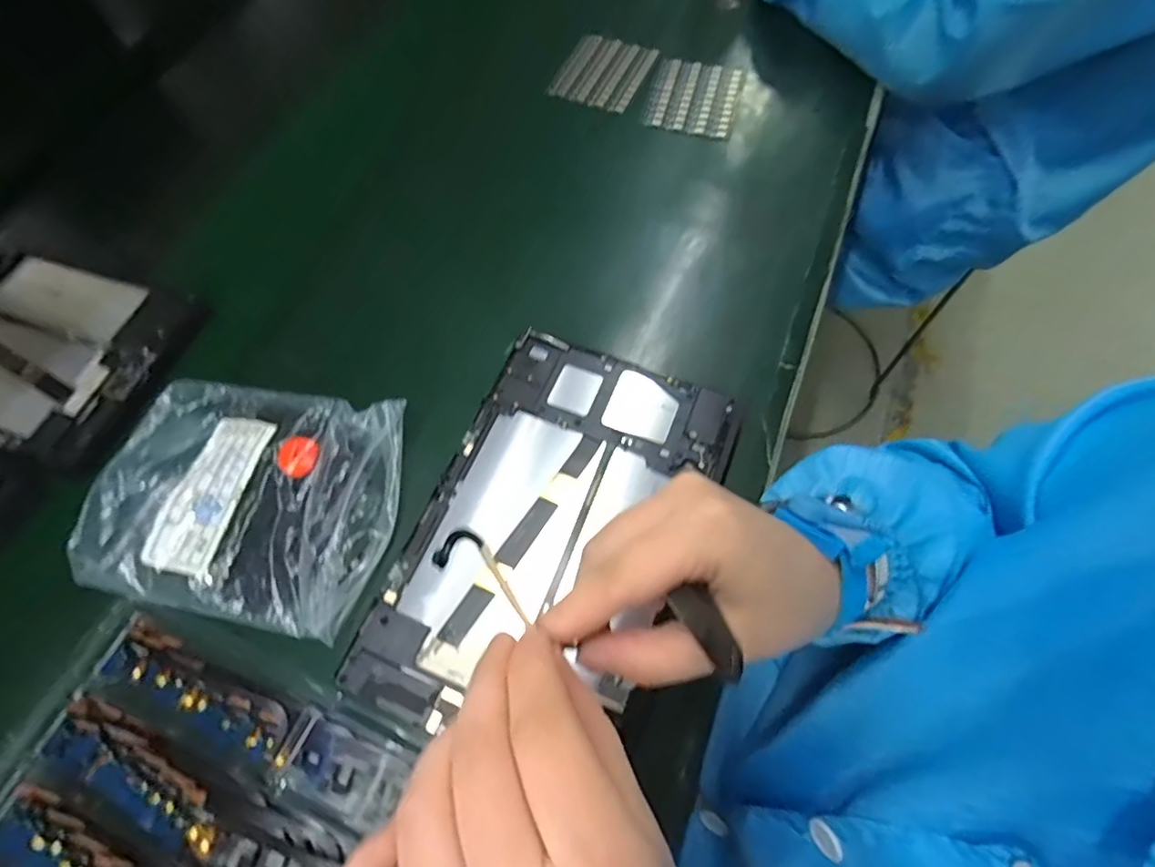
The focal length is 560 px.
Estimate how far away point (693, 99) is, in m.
0.52
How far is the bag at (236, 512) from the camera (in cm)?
33.5
